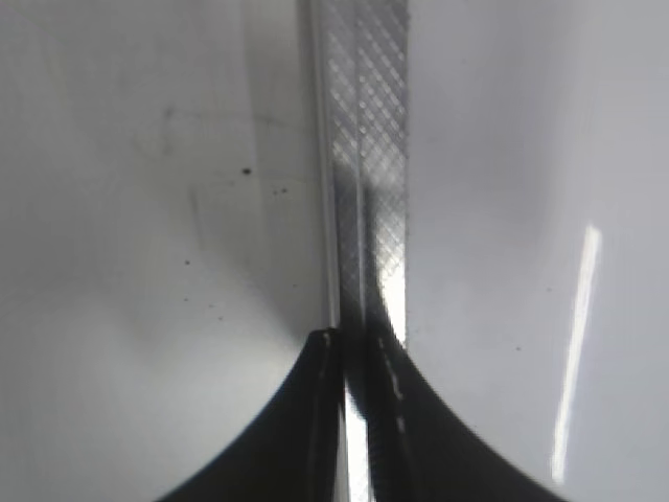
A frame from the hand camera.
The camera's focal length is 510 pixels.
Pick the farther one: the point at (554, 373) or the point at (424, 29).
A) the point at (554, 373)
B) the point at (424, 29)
A
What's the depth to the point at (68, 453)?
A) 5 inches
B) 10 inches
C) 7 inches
A
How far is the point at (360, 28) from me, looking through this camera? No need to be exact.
4 inches
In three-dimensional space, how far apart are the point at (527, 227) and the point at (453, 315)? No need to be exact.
1 inch
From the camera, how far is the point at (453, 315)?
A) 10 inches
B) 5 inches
B
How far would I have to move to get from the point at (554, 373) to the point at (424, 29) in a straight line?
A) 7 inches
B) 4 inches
B
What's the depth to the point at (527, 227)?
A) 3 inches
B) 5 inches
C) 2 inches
B
